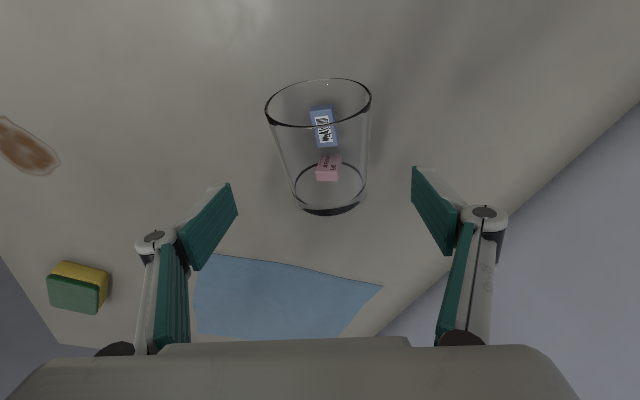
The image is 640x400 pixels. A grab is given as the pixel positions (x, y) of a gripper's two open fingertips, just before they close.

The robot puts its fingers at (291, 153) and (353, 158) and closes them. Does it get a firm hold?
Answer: No

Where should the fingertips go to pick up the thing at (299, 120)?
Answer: [[271, 161], [380, 151]]

